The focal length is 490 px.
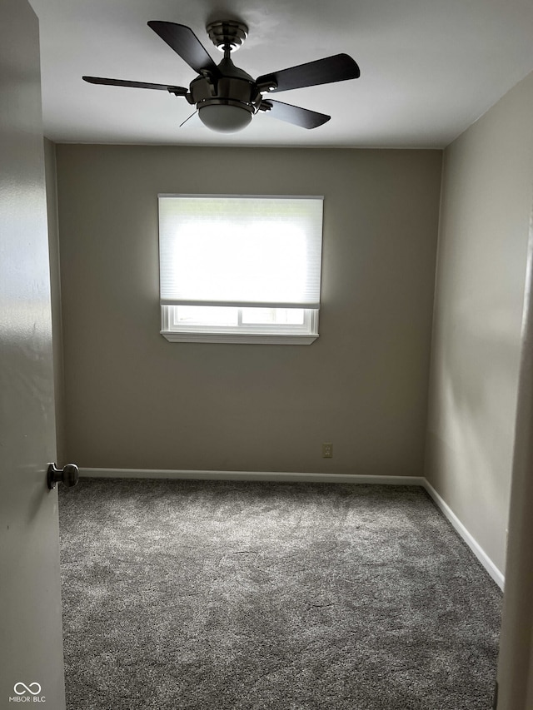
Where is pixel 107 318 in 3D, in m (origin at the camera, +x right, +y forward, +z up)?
(-1.22, 3.80, 0.28)

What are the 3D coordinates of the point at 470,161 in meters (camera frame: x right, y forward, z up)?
(1.28, 3.08, 1.22)

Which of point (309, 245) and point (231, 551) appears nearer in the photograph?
point (231, 551)

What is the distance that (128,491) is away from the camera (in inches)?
144

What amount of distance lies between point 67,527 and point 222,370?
1.51 m

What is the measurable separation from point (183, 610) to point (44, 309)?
5.66 ft

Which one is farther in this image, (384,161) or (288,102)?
(384,161)

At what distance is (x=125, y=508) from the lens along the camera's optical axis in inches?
133

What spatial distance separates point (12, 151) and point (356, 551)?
2661 mm

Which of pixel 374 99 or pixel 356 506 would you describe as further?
pixel 356 506

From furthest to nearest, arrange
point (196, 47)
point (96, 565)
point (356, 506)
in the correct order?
point (356, 506) → point (96, 565) → point (196, 47)

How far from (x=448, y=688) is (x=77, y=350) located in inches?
126

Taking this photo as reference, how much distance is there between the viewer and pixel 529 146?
2.36 m

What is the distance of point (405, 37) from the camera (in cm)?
202

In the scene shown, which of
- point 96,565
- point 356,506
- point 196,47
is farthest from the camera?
point 356,506

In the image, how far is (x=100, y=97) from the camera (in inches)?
107

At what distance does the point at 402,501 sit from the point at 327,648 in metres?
1.69

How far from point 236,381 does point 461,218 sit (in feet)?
6.46

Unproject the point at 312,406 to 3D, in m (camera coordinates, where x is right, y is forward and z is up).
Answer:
(0.36, 3.85, -0.40)

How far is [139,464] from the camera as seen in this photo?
155 inches

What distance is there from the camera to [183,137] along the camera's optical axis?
3424mm

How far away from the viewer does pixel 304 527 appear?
316 centimetres

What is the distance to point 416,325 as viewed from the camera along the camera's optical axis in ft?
12.3
